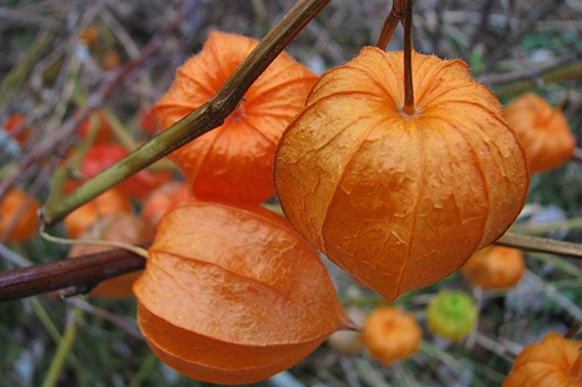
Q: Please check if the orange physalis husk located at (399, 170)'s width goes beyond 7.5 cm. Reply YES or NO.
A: NO
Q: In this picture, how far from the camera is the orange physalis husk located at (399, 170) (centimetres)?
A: approx. 18.2 cm
